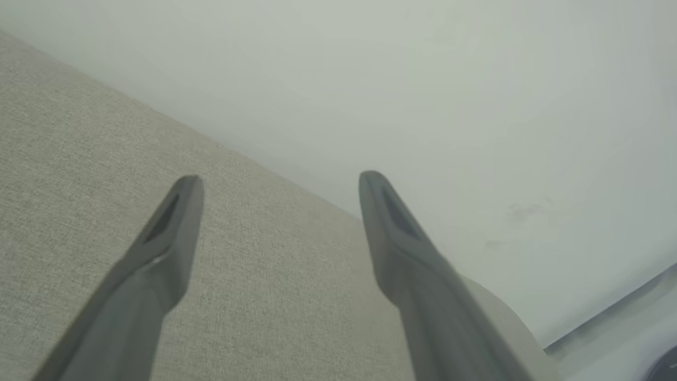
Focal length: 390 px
Which lies at a shorter distance from the camera: the spot at <298, 269> or the spot at <244, 336>? Return JSON. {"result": "spot at <244, 336>"}
Between the spot at <298, 269> and the spot at <343, 142>, how far is it? Answer in centimetres. Return JSON. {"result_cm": 36.3}
What is the depth value of the spot at <304, 180>? Answer in centimetres. Return JSON. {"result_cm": 71.6}
Is the spot at <313, 141> in front of the spot at <489, 214>, as seen from the camera? Return JSON. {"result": true}
What's farther from the viewpoint: the spot at <343, 142> or the spot at <560, 144>? Return JSON. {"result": "spot at <560, 144>"}
